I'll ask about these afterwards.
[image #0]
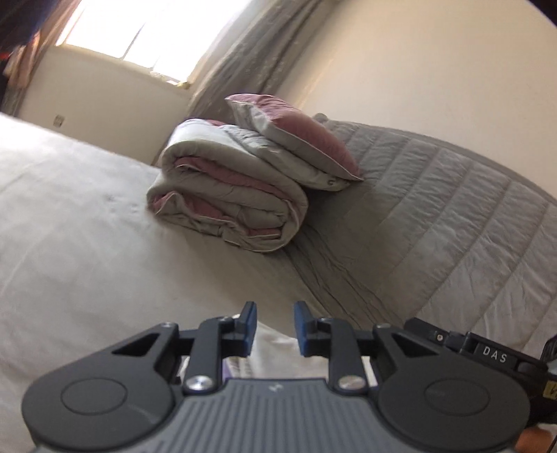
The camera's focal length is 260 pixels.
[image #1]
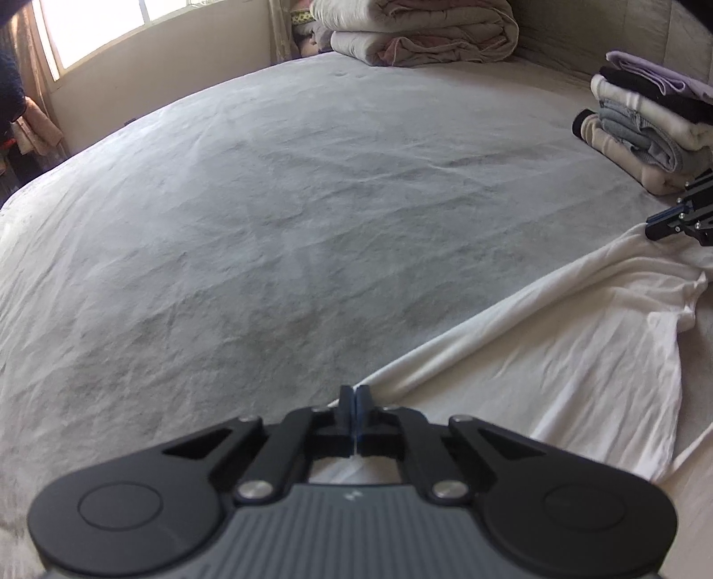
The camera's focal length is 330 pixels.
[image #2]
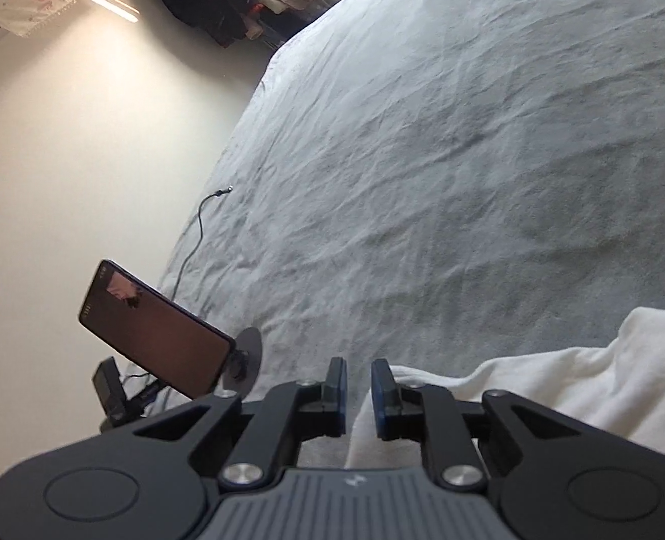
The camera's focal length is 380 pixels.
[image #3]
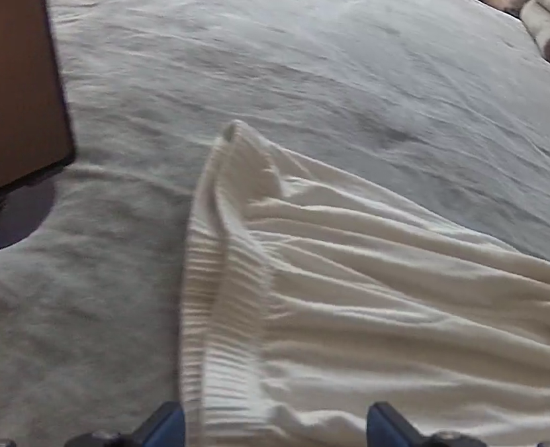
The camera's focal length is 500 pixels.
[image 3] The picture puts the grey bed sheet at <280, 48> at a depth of 52 cm.
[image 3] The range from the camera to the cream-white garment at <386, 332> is 23 cm.
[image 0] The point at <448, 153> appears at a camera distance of 68 cm.
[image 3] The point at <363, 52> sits 59 cm from the camera.
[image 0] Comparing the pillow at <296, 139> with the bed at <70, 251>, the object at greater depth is the pillow.
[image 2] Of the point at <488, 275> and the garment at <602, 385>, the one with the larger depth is the point at <488, 275>.
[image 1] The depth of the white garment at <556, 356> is 17 cm.
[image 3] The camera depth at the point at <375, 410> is 13 cm.
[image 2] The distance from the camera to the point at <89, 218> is 147 cm.
